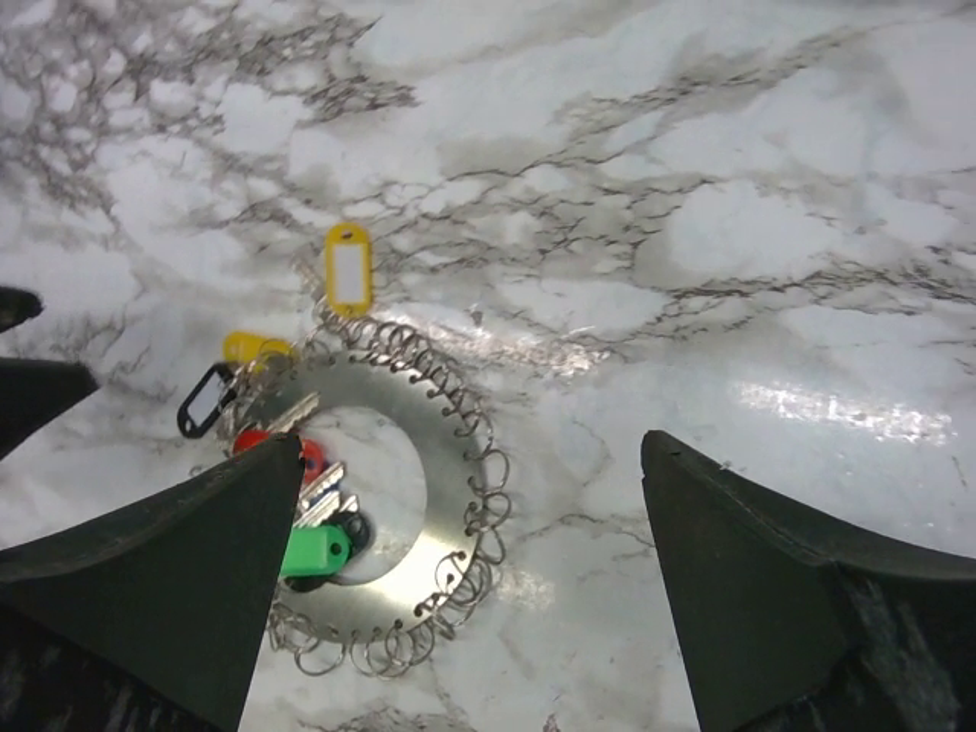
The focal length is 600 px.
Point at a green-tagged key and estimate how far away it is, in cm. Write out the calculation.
Location: (316, 552)
Opposite edges: (315, 528), (315, 575)
Span in pixels = 575 - 528 = 47 px
Actual span ≈ 2.2 cm
Distance from the camera = focal length · actual span / span in pixels = 600 · 2.2 / 47 = 28.1 cm
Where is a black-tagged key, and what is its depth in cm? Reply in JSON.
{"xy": [199, 412], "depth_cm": 32.7}
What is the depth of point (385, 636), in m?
0.28
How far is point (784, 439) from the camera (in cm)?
24.0
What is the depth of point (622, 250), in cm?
26.7
